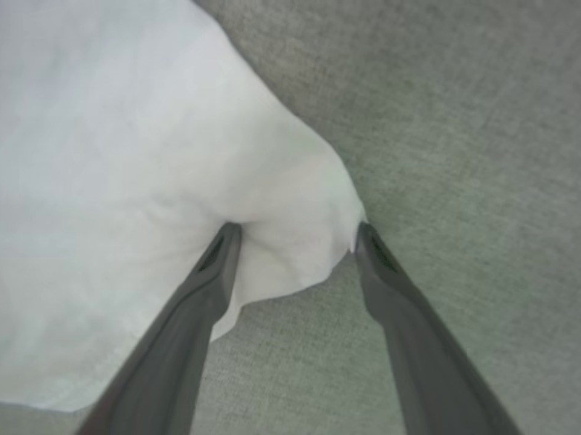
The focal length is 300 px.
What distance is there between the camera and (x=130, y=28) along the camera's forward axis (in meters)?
0.087

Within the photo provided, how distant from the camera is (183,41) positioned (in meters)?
0.088

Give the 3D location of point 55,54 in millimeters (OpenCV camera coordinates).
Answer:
(-74, -51, 89)

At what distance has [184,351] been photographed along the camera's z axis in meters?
0.067

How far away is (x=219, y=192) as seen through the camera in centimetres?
9.7

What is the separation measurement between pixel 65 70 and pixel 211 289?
3.32 inches

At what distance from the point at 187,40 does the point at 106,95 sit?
0.033 meters

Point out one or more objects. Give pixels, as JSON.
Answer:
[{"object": "white sleeve", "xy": [88, 182]}]

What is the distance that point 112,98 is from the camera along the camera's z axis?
0.093 metres

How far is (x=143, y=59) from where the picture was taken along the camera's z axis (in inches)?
3.55

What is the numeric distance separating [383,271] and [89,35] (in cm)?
11.3

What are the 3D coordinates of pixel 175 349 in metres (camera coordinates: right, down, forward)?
(-0.026, 0.030, 0.066)

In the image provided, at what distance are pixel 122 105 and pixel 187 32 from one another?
3.0 centimetres

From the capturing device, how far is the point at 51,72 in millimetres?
91

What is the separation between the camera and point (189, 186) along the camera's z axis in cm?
9.8
